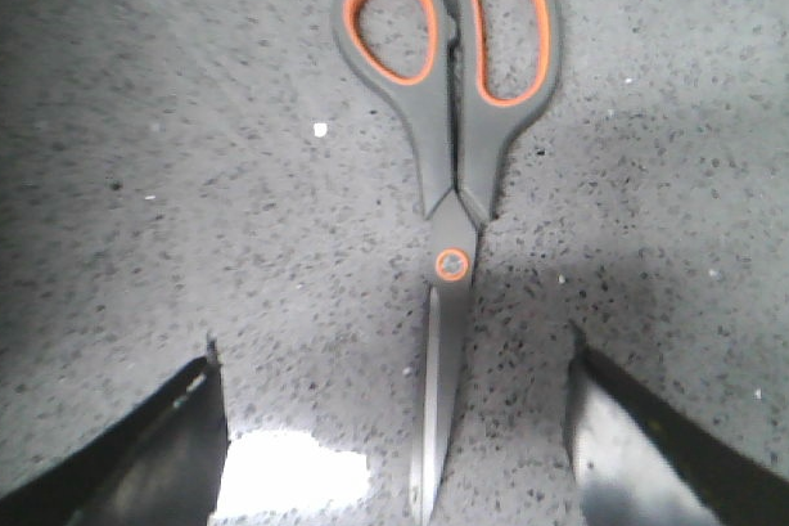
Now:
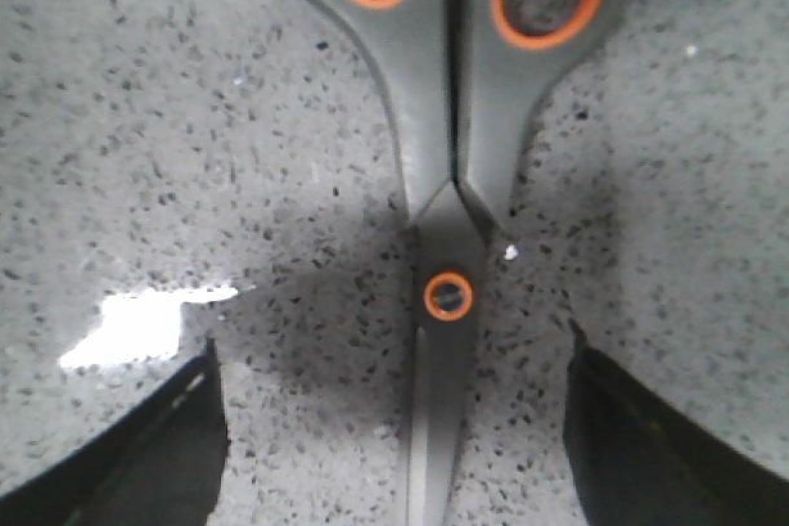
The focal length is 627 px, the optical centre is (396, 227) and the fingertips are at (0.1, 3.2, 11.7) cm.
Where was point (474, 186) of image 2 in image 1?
[468, 191]
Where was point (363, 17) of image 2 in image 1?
[397, 89]
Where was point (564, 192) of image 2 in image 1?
[531, 202]
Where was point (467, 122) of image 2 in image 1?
[463, 154]
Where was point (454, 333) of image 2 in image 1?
[456, 293]
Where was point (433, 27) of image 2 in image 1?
[441, 96]
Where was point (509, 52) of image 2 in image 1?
[488, 108]
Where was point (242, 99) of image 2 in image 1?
[321, 145]
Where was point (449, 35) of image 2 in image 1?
[451, 102]
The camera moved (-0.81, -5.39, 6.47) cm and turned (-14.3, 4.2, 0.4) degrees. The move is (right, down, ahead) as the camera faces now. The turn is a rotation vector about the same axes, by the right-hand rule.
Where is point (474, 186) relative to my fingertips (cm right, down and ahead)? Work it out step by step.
Match in image 1: (468, 191)
Lens distortion: small
Without the rotation = (468, 191) rotated by (14.3, -4.2, -0.4) degrees = (423, 29)
Shift in y = 29 − 186 = -157 px
Pixels from centre = 29 − 227 = -198 px
Depth = (focal length × move down − pixels from centre × move ahead) / shift = (627 × (-5.39) − (-198) × 6.47) / (-157) = (-3379.53 − (-1281.06)) / (-157) = -2098.47 / (-157) = 13.4 cm
Right of the camera = (x − centre x) × depth / focal length = (474 − 396) × 13.4 / 627 = 1.7 cm
Down from the camera = (y − centre y) × depth / focal length = (186 − 227) × 13.4 / 627 = -0.9 cm
From the fingertips = (right, down, depth) − fingertips = (1.7, -0.9, 13.4) − (0.1, 3.2, 11.7) = (1.6, -4.1, 1.7) cm
Is that point where the fingertips would close? no
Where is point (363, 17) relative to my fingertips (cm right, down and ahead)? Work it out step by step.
Match in image 1: (397, 89)
Lens distortion: small
Without the rotation = (397, 89) rotated by (14.3, -4.2, -0.4) degrees = (347, -89)
Shift in y = -89 − 17 = -106 px
Pixels from centre = -89 − 227 = -316 px
Depth = (focal length × move down − pixels from centre × move ahead) / shift = (627 × (-5.39) − (-316) × 6.47) / (-106) = (-3379.53 − (-2044.52)) / (-106) = -1335.01 / (-106) = 12.6 cm
Right of the camera = (x − centre x) × depth / focal length = (363 − 396) × 12.6 / 627 = -0.7 cm
Down from the camera = (y − centre y) × depth / focal length = (17 − 227) × 12.6 / 627 = -4.2 cm
From the fingertips = (right, down, depth) − fingertips = (-0.7, -4.2, 12.6) − (0.1, 3.2, 11.7) = (-0.8, -7.4, 0.9) cm
Is that point where the fingertips would close? no
